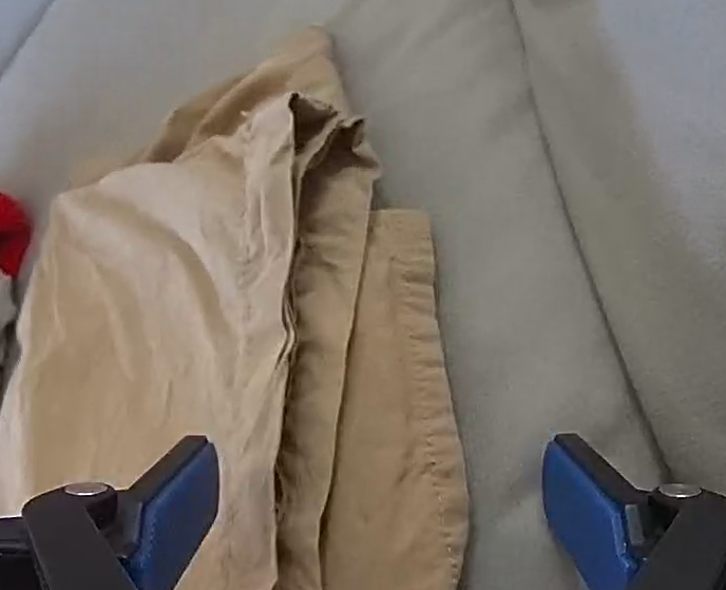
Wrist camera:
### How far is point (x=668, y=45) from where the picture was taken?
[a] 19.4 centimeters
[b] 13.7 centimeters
[b] 13.7 centimeters

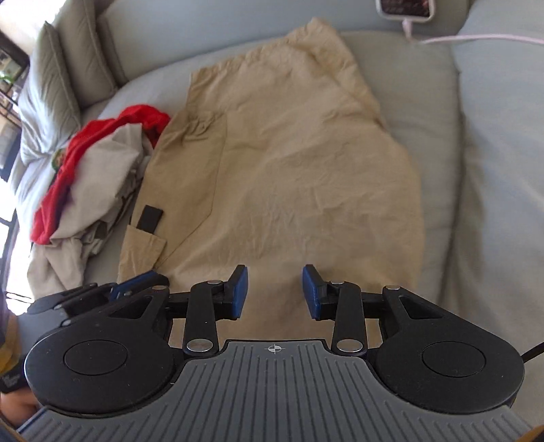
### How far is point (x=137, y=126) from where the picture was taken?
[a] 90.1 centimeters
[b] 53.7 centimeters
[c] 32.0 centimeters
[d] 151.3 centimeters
[c] 32.0 centimeters

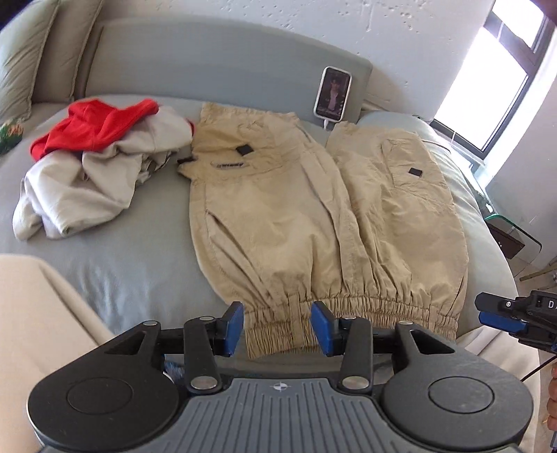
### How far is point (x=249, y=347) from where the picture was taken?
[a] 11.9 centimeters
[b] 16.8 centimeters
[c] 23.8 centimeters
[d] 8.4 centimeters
[c] 23.8 centimeters

